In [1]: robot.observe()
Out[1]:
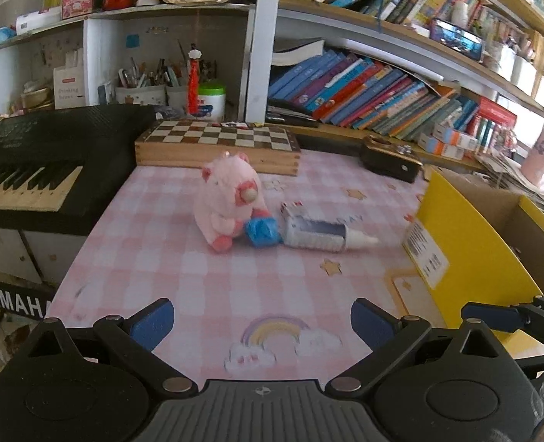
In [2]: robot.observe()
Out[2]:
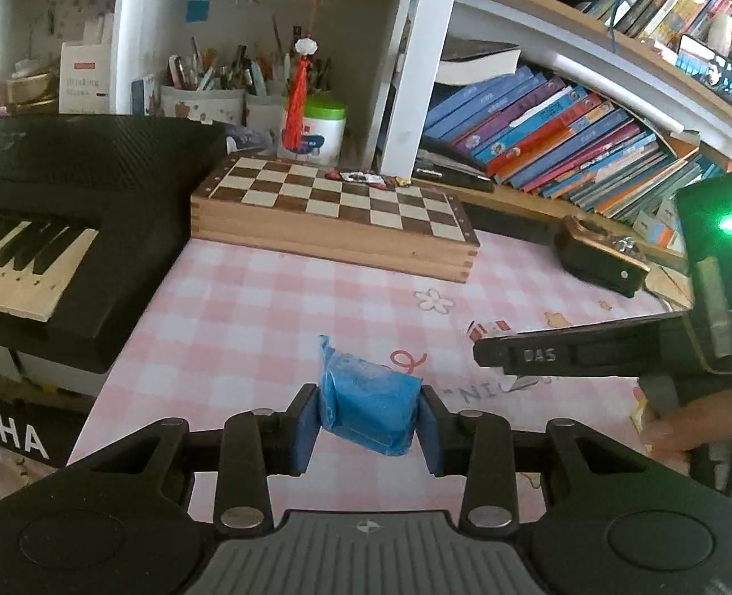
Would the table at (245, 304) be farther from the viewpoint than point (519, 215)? No.
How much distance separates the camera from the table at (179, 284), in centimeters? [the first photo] Around 26.8 cm.
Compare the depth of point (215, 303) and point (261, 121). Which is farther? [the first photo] Point (261, 121).
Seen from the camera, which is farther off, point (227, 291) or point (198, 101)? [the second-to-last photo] Point (198, 101).
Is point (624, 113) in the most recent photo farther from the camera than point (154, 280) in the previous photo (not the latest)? Yes.
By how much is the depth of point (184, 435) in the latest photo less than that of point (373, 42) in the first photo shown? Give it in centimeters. 52.7 cm.
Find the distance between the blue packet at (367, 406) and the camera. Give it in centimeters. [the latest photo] Around 13.0 cm.
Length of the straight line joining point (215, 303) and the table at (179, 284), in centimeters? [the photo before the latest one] Around 4.2 cm.
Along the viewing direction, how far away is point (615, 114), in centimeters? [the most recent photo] Around 52.8 cm.
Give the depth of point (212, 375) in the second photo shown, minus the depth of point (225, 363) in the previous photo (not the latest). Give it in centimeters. 5.8 cm.
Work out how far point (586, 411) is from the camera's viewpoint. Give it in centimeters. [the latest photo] Around 30.7 cm.
